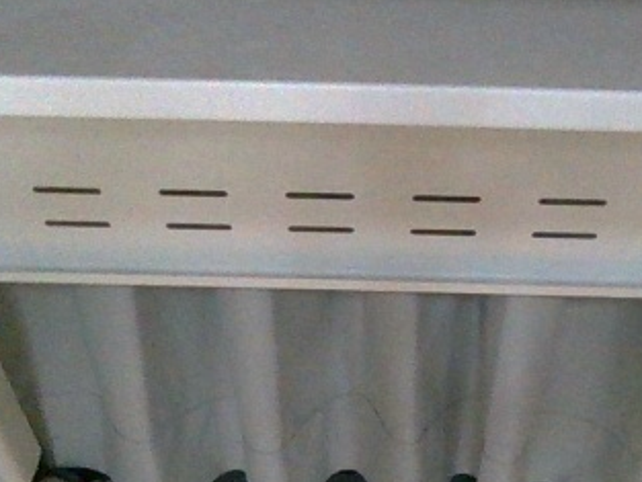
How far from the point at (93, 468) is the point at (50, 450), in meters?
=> 0.046 meters
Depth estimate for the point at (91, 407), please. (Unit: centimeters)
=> 78.9 centimeters
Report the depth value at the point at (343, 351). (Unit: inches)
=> 29.6 inches
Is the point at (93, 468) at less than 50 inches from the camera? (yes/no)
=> yes
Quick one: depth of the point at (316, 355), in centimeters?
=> 74.8 centimeters
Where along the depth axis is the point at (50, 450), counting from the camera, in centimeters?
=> 82.1 centimeters
